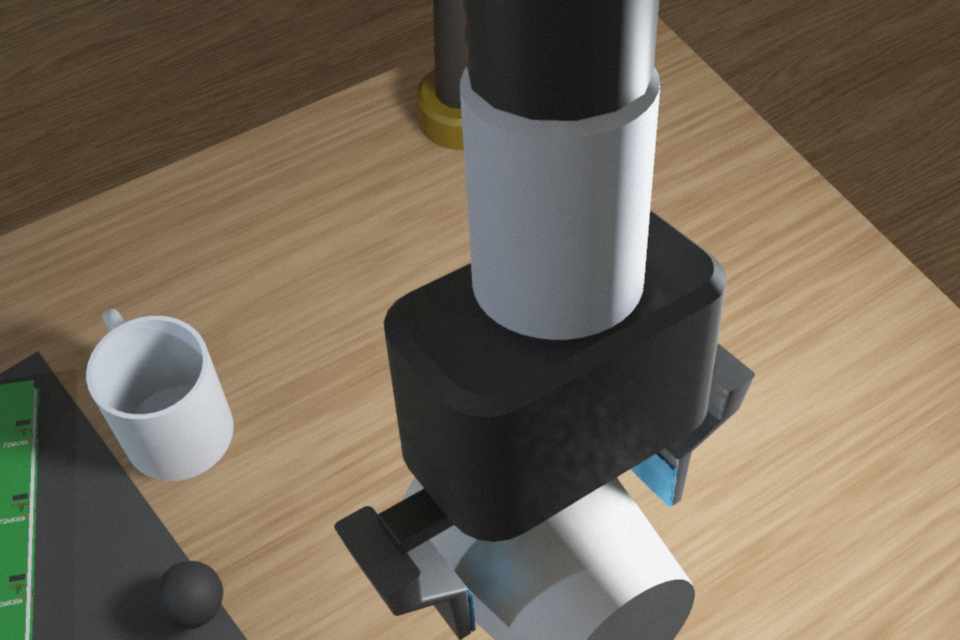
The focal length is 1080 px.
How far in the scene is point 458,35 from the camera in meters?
0.78

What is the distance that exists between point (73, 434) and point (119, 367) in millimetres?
72

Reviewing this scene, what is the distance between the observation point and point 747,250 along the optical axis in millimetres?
817

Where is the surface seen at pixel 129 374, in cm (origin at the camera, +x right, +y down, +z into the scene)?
(-22.8, 3.5, 70.3)

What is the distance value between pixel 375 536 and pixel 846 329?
0.56m

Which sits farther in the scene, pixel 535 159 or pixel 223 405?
pixel 223 405

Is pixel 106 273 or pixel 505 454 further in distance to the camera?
pixel 106 273

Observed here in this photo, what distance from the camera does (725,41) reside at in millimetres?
2212

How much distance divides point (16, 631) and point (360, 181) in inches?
15.82

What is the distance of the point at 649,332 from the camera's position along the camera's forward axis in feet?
0.90

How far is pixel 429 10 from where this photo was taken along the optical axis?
2.25 metres

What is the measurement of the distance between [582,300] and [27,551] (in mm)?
530

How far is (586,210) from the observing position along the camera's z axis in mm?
238

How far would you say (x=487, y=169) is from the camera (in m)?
0.24

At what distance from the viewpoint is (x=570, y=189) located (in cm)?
23.4

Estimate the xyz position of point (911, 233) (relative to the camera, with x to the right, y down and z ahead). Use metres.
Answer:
(0.779, -0.156, 1.951)

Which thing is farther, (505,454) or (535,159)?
(505,454)

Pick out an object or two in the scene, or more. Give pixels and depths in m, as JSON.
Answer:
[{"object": "mug", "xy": [153, 383], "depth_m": 0.728}]
